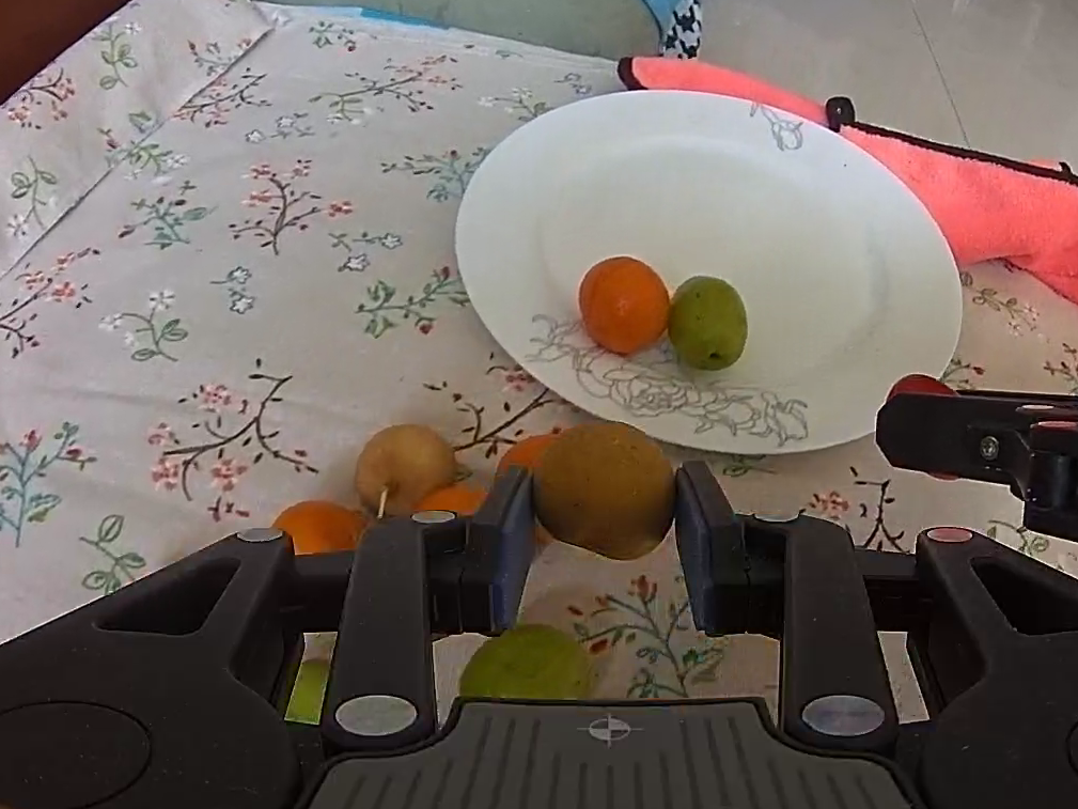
(1) Is the sign of range_to(the brown fruit at pixel (602, 485)) minus range_to(the orange fruit at pixel (625, 301)) negative or positive?
Solution: negative
(2) If you counted objects on each side of the photo's vertical midline, which side's count, right or left, would leave out the white plate at pixel (839, 263)?
Solution: left
(3) To centre the white plate at pixel (839, 263) in a zoomed-in view, which direction should the view window pan, left or right?
Solution: right
(4) Would a gripper starting at the right edge of the image have less or more risk of hitting the pink cloth at pixel (1041, 220) than one at the left edge?
Solution: more
